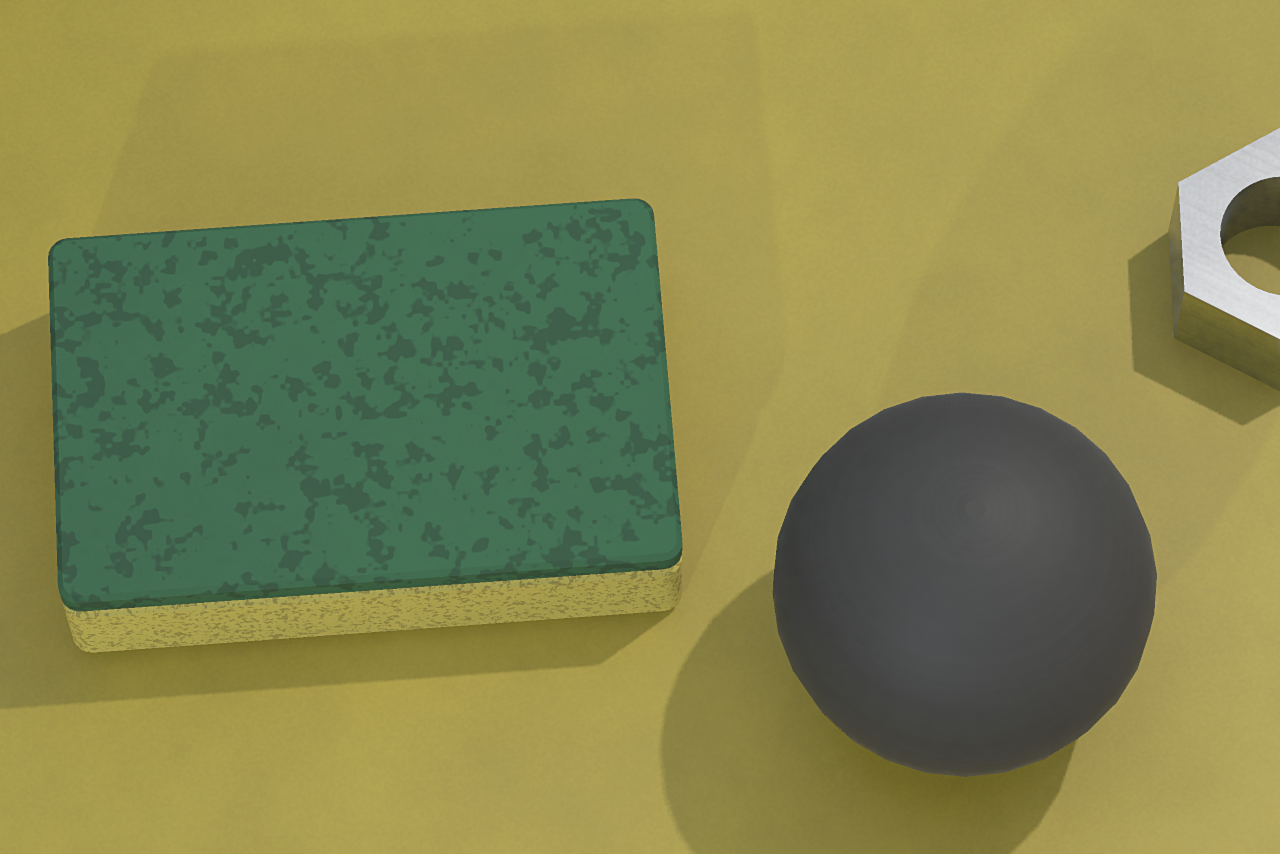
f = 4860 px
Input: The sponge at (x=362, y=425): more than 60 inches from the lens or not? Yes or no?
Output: No
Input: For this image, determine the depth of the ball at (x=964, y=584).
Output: 32.0 inches
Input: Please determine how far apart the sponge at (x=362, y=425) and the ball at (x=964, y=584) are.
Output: 4.7 inches
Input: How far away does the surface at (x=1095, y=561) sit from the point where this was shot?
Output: 32.3 inches
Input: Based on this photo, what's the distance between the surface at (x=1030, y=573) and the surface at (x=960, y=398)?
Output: 1.6 inches
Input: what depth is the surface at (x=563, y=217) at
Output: 34.8 inches
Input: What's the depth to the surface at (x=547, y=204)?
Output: 34.9 inches
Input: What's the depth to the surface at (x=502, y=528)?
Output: 33.8 inches
